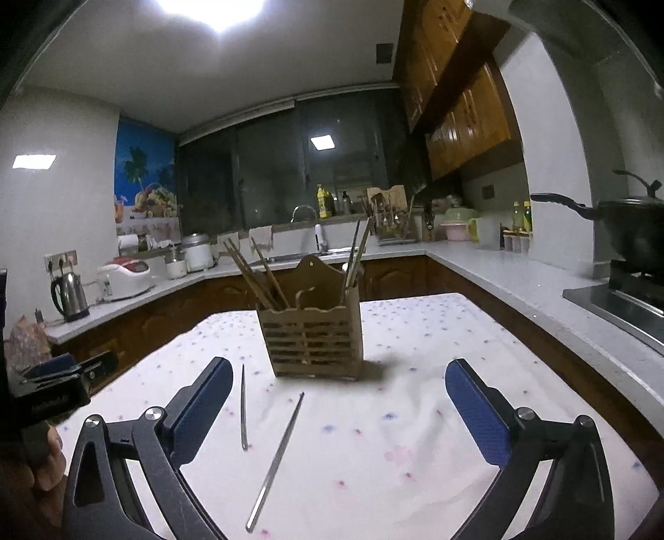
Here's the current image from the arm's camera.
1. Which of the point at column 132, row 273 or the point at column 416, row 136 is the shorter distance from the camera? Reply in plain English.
It's the point at column 132, row 273.
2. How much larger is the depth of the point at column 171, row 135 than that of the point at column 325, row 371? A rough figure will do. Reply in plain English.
The point at column 171, row 135 is farther by 1526mm.
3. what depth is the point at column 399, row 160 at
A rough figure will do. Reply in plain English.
Looks like 1909mm.
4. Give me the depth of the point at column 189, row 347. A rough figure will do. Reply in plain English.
523mm or so.
